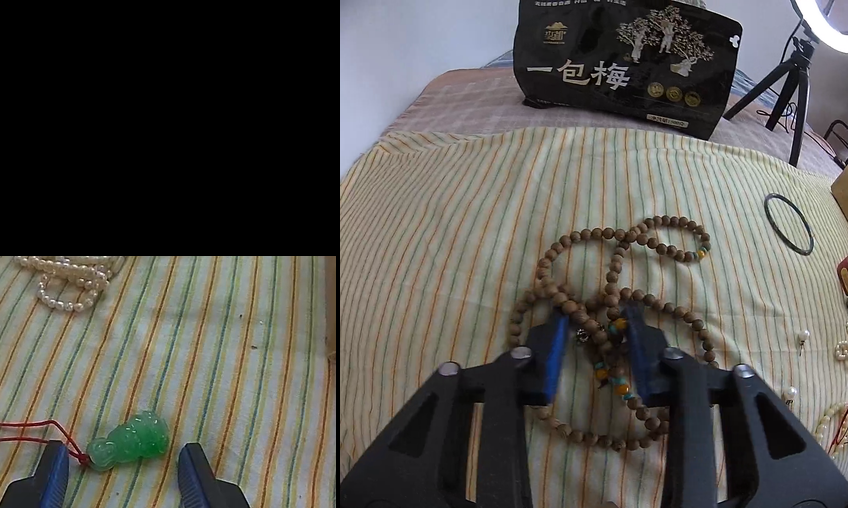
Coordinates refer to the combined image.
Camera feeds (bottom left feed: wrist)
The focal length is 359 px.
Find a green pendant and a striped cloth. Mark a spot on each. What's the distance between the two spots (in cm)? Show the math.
Green pendant: pixel (129, 441), depth ≈ 12.4 cm
Striped cloth: pixel (231, 360), depth ≈ 13.4 cm
Difference in the image plane ≈ 4.9 cm
Depth difference = 13.4 − 12.4 = 1.0 cm
Total distance = √(difference in the image plane² + depth difference²) = √(4.9² + 1.0²) = 5.0 cm
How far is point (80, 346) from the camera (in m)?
0.147
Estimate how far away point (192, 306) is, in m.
0.148
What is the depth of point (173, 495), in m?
0.114
